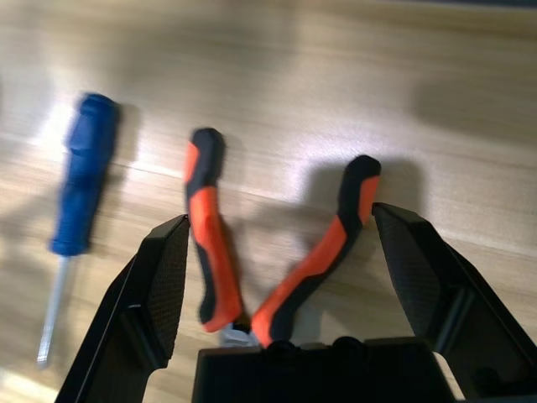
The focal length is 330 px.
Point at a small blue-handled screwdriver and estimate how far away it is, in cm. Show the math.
Position in the image: (75, 210)
Edges: (37, 359), (102, 95)
Apparent size = sqrt((102 - 37)^2 + (359 - 95)^2) = 272 px
True size ≈ 15.9 cm
Distance = focal length * true size / apparent size = 330 * 15.9 / 272 = 19.3 cm
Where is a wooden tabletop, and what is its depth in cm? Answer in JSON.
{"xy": [352, 75], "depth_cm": 17.3}
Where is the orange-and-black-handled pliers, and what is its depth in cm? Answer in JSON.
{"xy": [290, 290], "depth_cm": 16.1}
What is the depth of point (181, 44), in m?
0.192
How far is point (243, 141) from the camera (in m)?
0.185
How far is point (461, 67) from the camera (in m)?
0.161
